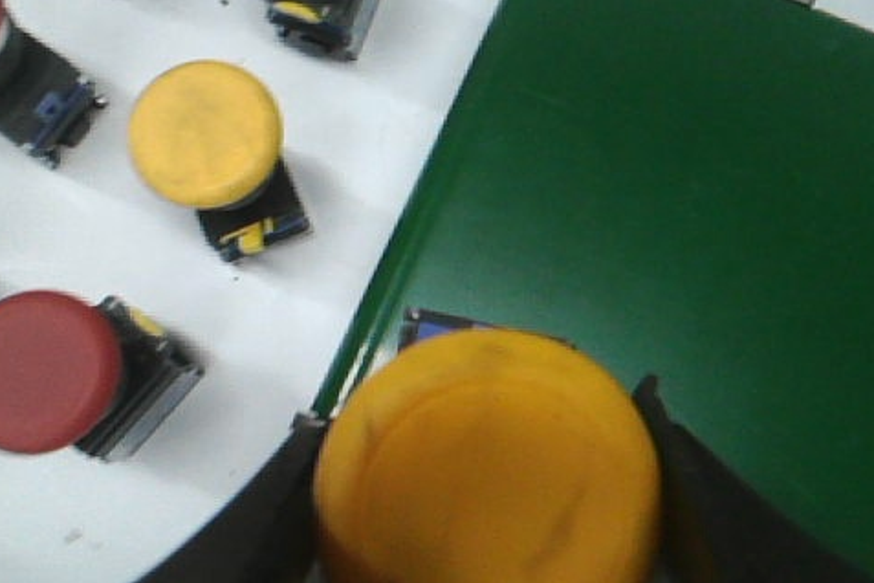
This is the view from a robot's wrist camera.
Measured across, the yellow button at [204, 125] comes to 3.7 centimetres.
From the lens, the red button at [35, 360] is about 21.3 centimetres away.
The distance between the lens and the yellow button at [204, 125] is 22.5 centimetres.
